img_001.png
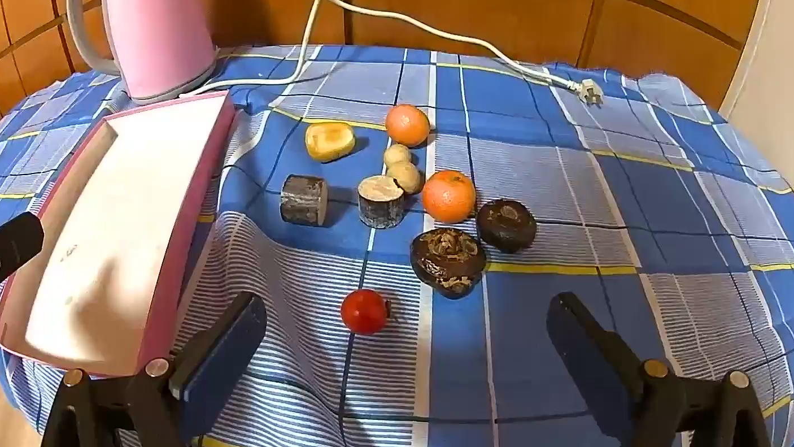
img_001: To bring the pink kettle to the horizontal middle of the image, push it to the right.
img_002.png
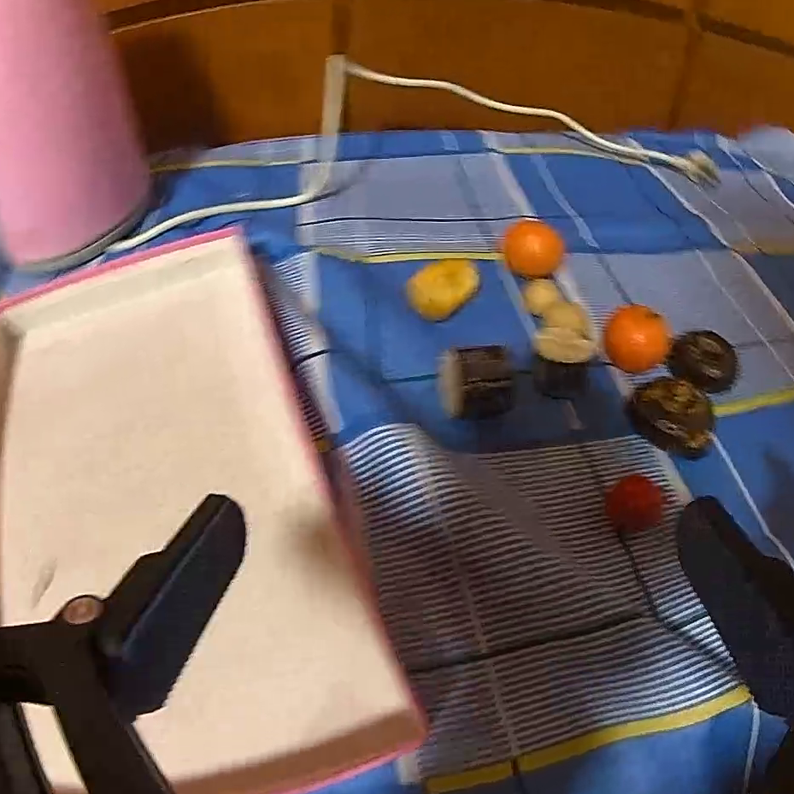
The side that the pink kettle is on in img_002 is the left.
